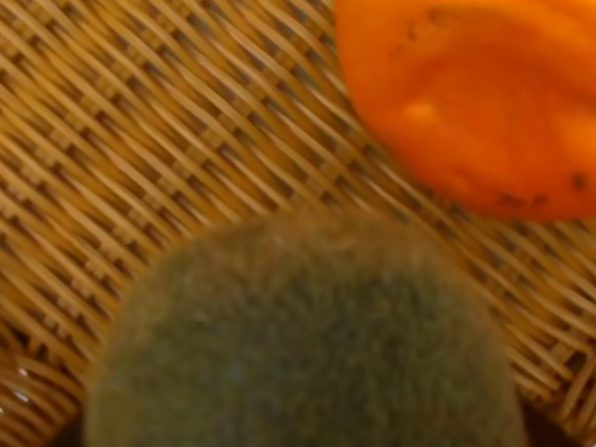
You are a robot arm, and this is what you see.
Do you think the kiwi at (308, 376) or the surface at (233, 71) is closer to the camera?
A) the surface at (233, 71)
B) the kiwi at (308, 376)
B) the kiwi at (308, 376)
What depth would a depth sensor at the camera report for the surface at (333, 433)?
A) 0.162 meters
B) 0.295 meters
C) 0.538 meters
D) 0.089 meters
D) 0.089 meters
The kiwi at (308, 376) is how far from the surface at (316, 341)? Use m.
0.004 meters
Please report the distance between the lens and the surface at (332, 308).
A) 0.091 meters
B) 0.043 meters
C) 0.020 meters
A) 0.091 meters
